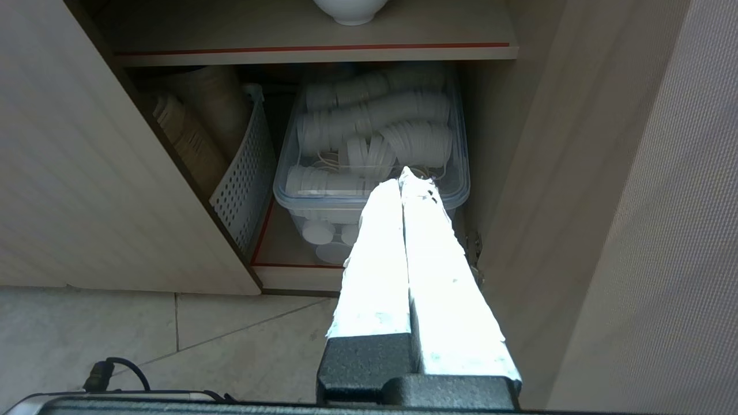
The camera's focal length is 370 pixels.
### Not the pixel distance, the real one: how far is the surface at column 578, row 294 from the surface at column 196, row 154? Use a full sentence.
The straight-line distance between the surface at column 578, row 294 and the surface at column 196, row 154 is 55.1 centimeters.

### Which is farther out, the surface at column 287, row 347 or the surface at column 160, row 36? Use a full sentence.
Depth comparison of the surface at column 287, row 347 and the surface at column 160, row 36: the farther is the surface at column 287, row 347.

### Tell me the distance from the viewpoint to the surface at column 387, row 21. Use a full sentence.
From the viewpoint of this photo, the surface at column 387, row 21 is 46.3 centimeters away.

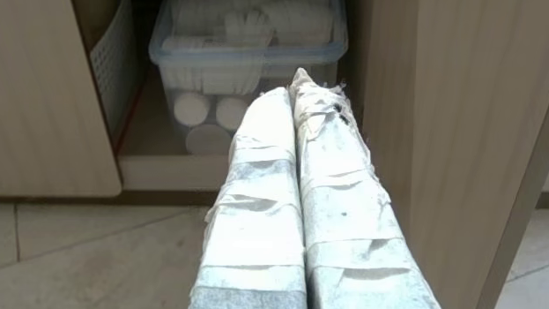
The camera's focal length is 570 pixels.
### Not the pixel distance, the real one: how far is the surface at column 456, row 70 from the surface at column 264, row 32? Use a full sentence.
The straight-line distance between the surface at column 456, row 70 and the surface at column 264, row 32 is 49.5 centimeters.

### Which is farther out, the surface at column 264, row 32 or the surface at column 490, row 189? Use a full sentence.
Depth comparison of the surface at column 264, row 32 and the surface at column 490, row 189: the farther is the surface at column 264, row 32.

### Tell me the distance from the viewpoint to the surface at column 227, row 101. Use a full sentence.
From the viewpoint of this photo, the surface at column 227, row 101 is 90.5 centimeters away.

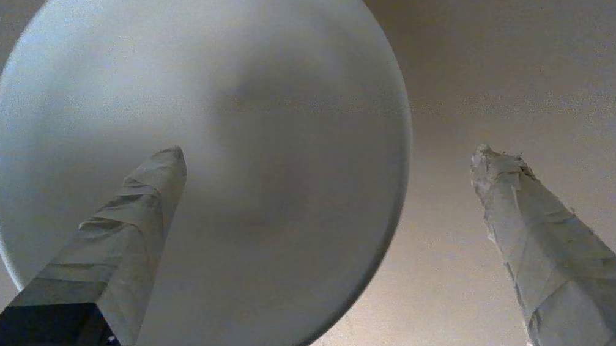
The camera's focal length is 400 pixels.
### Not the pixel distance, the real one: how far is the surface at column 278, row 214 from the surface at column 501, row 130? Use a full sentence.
The straight-line distance between the surface at column 278, row 214 and the surface at column 501, row 130 is 8.6 centimeters.

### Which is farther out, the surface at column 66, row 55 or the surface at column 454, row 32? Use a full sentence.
Depth comparison of the surface at column 66, row 55 and the surface at column 454, row 32: the farther is the surface at column 454, row 32.

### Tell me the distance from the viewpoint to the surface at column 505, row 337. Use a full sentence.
From the viewpoint of this photo, the surface at column 505, row 337 is 13.6 centimeters away.

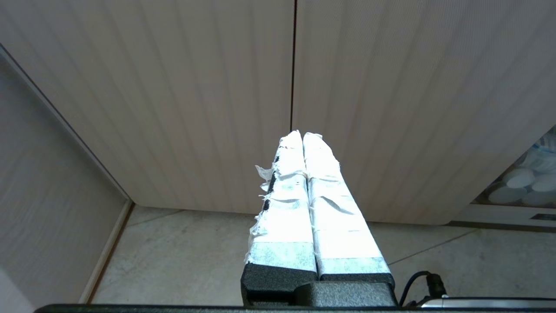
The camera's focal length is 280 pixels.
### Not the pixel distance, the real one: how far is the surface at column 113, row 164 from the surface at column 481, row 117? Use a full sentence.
The straight-line distance between the surface at column 113, row 164 and the surface at column 481, row 117 is 72.0 centimeters.

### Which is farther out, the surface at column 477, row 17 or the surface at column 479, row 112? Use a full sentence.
Depth comparison of the surface at column 477, row 17 and the surface at column 479, row 112: the farther is the surface at column 479, row 112.

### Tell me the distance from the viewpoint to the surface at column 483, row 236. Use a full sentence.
From the viewpoint of this photo, the surface at column 483, row 236 is 77.4 centimeters away.

